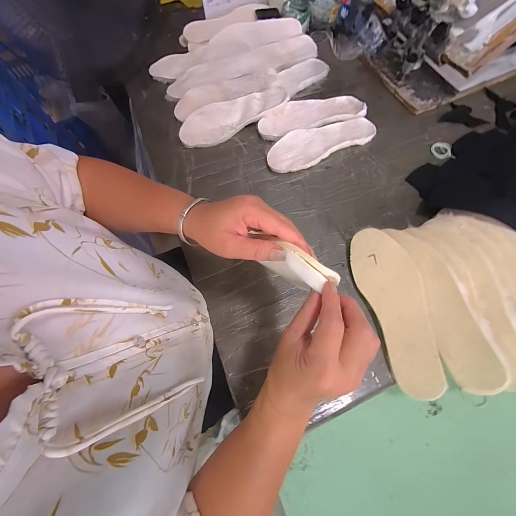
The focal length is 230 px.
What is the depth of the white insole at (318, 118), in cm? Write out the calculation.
Edges: (258, 131), (363, 102)
True span ≈ 28.2 cm
Span in the image = √((363 − 258)² + (131 − 102)²) = 109 px
Depth = focal length × true span / span in the image = 230 × 28.2 / 109 = 59.5 cm
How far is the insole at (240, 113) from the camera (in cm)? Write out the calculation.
Edges: (179, 137), (288, 97)
True span ≈ 28.4 cm
Span in the image = √((288 − 179)² + (137 − 97)²) = 116 px
Depth = focal length × true span / span in the image = 230 × 28.4 / 116 = 56.3 cm
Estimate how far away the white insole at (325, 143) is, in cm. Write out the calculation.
Edges: (266, 160), (374, 125)
True span ≈ 27.6 cm
Span in the image = √((374 − 266)² + (160 − 125)²) = 114 px
Depth = focal length × true span / span in the image = 230 × 27.6 / 114 = 55.7 cm
